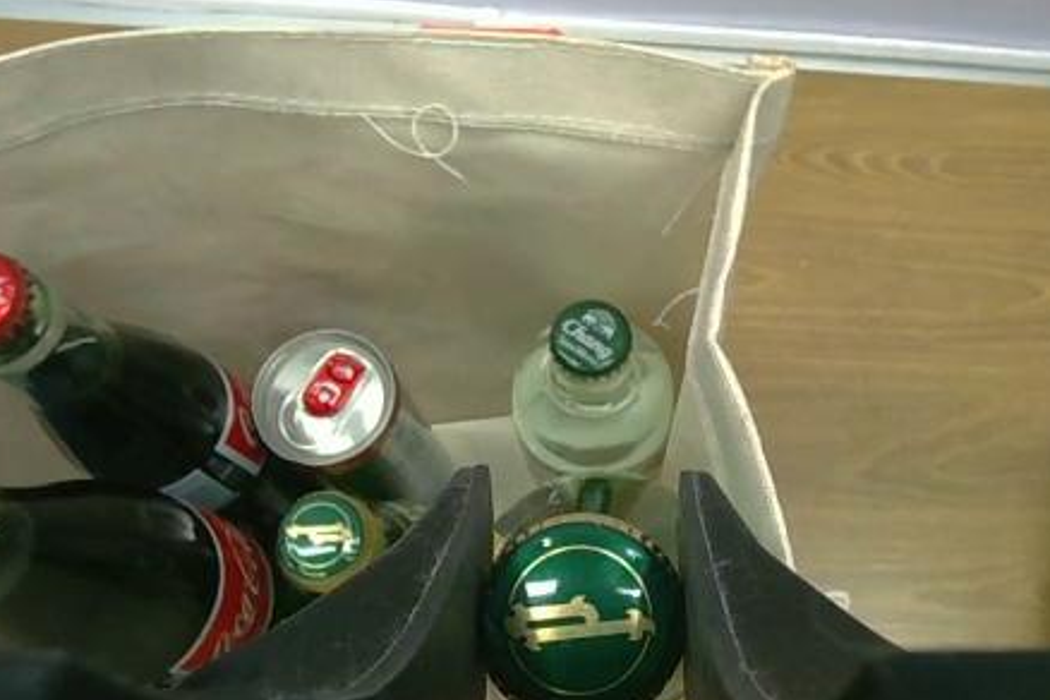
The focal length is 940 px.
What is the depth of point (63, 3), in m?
0.560
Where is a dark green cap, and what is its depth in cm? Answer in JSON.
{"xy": [583, 626], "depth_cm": 11.9}
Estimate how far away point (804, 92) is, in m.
0.550
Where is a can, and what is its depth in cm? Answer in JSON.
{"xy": [332, 406], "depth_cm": 33.7}
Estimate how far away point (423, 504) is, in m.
0.419
